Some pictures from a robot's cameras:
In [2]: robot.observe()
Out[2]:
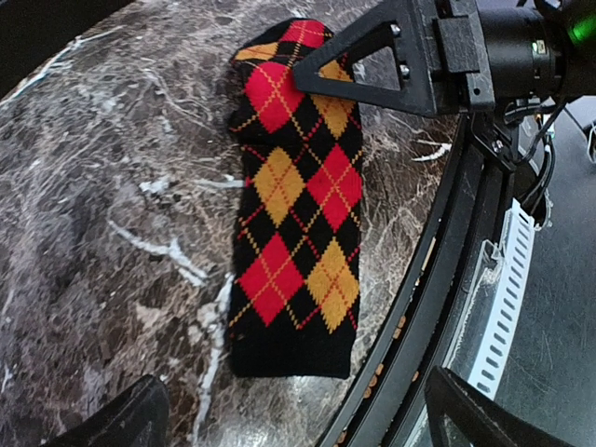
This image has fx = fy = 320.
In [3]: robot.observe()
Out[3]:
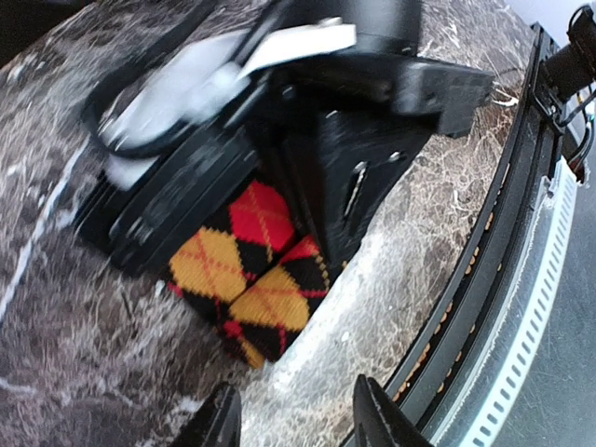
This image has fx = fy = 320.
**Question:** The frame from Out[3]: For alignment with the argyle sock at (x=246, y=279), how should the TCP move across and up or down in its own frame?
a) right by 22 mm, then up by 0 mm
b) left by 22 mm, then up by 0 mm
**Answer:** b

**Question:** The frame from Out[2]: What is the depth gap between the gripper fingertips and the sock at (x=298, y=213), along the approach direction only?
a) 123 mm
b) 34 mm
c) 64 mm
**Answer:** a

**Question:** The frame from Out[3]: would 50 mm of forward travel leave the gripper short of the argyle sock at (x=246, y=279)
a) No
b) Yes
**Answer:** b

